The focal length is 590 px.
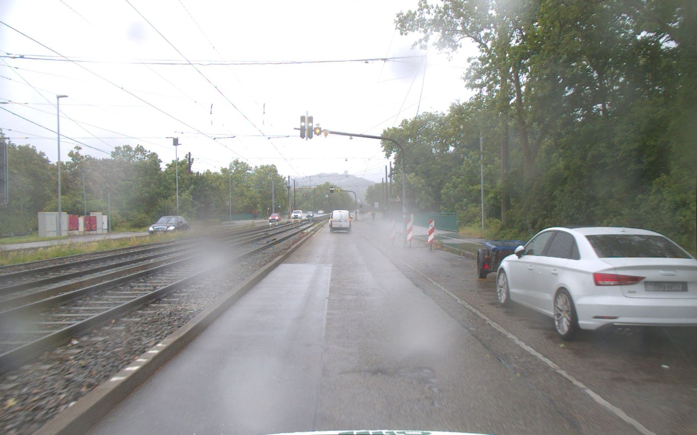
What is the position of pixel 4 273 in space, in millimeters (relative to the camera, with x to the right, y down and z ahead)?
(-9055, 1482, 15176)

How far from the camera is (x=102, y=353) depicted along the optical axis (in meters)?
6.21

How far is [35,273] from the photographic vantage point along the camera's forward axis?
50.5 ft

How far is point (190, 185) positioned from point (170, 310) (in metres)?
67.6

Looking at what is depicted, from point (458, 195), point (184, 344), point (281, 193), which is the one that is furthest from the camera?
point (458, 195)

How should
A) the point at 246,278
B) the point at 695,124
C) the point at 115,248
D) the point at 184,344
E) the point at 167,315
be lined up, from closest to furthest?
1. the point at 184,344
2. the point at 167,315
3. the point at 246,278
4. the point at 695,124
5. the point at 115,248

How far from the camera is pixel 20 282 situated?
45.3 ft

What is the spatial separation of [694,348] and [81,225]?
4364cm

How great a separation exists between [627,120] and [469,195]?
1264 inches

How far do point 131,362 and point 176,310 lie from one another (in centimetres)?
326

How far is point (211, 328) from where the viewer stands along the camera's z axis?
7.86m

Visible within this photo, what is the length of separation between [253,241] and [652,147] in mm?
20696

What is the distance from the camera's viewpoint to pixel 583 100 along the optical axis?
79.8ft

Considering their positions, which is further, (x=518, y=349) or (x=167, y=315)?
(x=167, y=315)

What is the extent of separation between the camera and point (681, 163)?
14674 mm

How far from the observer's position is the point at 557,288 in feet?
25.5

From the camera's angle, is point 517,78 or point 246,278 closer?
point 246,278

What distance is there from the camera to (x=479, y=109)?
105ft

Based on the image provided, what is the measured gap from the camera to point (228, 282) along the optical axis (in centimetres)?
1235

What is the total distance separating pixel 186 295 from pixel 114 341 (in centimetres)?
398

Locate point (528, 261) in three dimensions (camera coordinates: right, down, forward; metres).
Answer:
(2.67, 0.70, 8.98)

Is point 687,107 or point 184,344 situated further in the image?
point 687,107

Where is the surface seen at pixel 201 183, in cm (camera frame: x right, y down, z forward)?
(-1922, -362, 7367)
